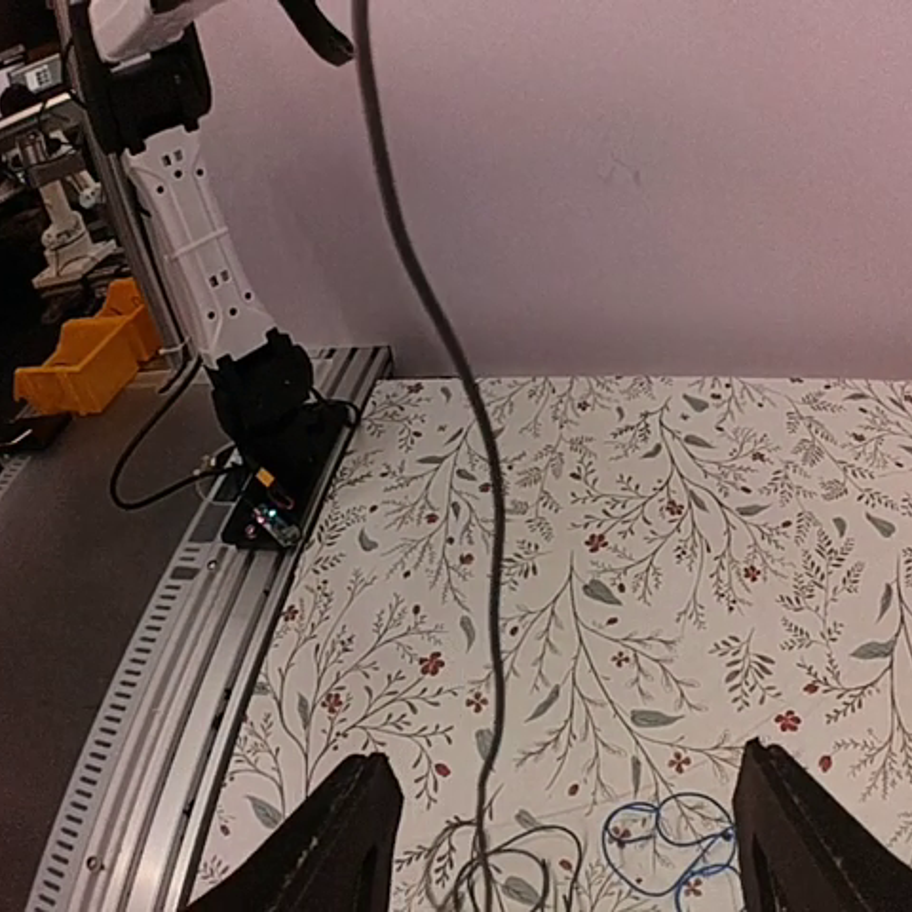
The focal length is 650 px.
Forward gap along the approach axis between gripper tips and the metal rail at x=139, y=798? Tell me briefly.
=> Approximately 14.9 cm.
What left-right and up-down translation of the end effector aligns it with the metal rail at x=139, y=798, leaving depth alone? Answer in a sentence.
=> Shift it 29.2 cm to the left and 28.1 cm down.
